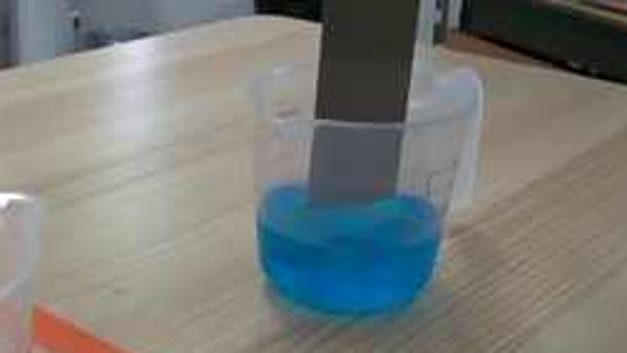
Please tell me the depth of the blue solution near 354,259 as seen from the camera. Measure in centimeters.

about 38.7 centimeters

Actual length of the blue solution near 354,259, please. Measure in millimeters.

about 72 millimeters

